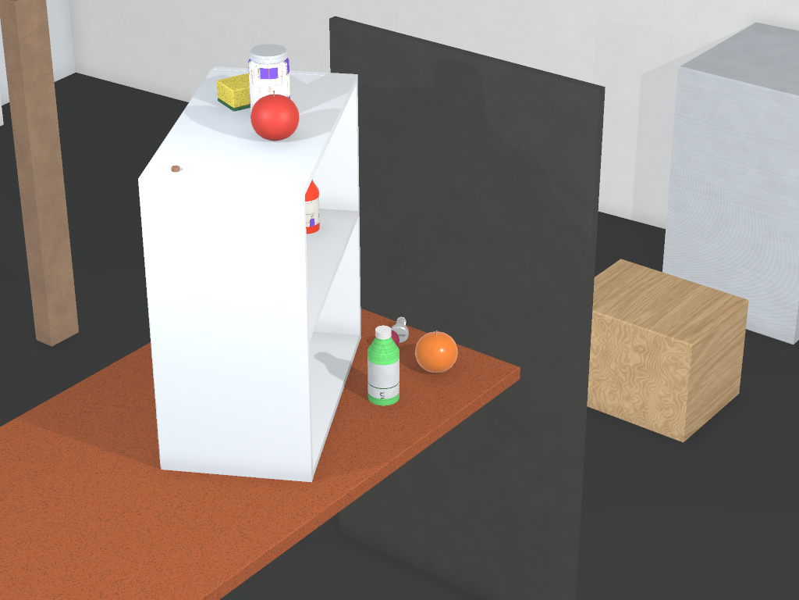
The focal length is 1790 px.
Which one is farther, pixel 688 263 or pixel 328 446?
pixel 688 263

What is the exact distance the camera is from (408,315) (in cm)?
401.4

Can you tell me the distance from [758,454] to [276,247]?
7.168ft

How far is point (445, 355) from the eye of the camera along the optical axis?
3.485m

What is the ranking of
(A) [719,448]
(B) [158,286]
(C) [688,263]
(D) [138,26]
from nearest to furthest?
(B) [158,286], (A) [719,448], (C) [688,263], (D) [138,26]

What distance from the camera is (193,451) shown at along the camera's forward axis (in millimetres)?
3200

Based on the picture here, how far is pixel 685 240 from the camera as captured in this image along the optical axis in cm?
536.3

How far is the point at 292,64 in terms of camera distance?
6.565m

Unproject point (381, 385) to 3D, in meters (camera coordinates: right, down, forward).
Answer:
(-0.033, 0.162, 3.398)

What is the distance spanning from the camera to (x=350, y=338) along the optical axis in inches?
142.49

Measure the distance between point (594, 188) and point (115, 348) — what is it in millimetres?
2123

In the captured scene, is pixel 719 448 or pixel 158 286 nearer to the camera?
pixel 158 286

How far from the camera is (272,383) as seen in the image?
10.194ft

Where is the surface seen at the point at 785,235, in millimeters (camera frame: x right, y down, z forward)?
(1107, -185, 5142)

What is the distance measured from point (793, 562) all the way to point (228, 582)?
187.3 cm

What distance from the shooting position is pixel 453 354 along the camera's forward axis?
3497 millimetres

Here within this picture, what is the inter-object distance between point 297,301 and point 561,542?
1231 mm
